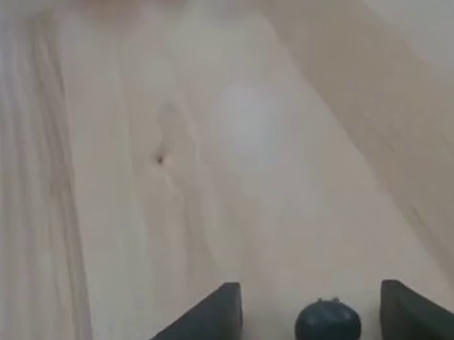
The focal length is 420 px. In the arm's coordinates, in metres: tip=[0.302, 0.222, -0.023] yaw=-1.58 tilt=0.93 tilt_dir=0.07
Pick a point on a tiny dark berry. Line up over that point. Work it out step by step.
Tiny dark berry: pixel (328, 331)
Spot straight below the gripper: (319, 302)
Offset right in the image ≈ 0.001 m
Offset up in the image ≈ -0.014 m
Image right, in the arm's axes = (cos(yaw), sin(yaw)) = (cos(-1.58), sin(-1.58)) = (-0.009, -1.000)
Image up, in the arm's axes = (-sin(yaw), cos(yaw)) = (1.000, -0.009)
Move = offset right × image right + offset up × image up = 0.001 × (-0.009, -1.000) + (-0.014) × (1.000, -0.009) = (-0.014, -0.001) m
Goal = tip + move = (0.302, 0.222) + (-0.014, -0.001) = (0.288, 0.221) m
Distance to move = √((-0.014)² + (-0.001)²) = 0.014 m
Lined up already (within 0.02 m)? 0.014 < 0.02, so yes
